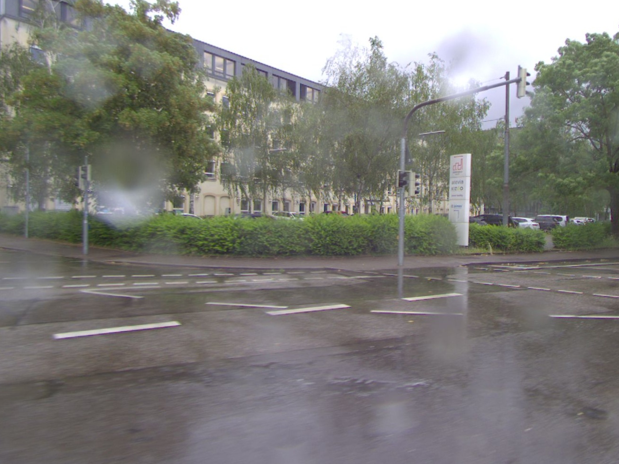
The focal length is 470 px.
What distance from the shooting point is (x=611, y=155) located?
2885cm

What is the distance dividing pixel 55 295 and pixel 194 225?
25.3 feet

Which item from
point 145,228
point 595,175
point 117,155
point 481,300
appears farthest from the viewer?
point 595,175

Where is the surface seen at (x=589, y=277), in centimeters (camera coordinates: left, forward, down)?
(-744, 1195, 115)

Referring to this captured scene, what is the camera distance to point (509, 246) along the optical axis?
21.0 metres

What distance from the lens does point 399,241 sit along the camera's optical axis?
16.0 metres

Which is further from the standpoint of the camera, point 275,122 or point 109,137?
point 275,122

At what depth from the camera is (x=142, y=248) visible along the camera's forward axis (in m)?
18.1

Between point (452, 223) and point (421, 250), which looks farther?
point (452, 223)

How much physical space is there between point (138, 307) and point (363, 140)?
14342 mm

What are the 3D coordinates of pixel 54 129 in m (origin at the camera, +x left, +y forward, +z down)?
(10.47, 19.98, -4.07)

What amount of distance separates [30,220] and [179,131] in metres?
11.9

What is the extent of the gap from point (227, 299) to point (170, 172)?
320 inches

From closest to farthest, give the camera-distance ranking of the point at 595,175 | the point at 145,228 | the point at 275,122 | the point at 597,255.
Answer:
the point at 145,228 → the point at 597,255 → the point at 595,175 → the point at 275,122

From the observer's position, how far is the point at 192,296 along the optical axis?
54.5ft

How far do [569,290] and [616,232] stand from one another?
23.7 metres

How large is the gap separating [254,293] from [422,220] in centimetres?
752

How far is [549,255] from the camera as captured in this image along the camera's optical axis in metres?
19.4

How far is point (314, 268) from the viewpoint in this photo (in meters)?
14.3

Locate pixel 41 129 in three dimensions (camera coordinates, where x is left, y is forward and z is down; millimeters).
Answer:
(10116, 18397, -3738)

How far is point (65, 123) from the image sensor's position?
18.6 m

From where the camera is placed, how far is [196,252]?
1640 centimetres

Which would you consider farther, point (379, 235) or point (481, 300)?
point (379, 235)
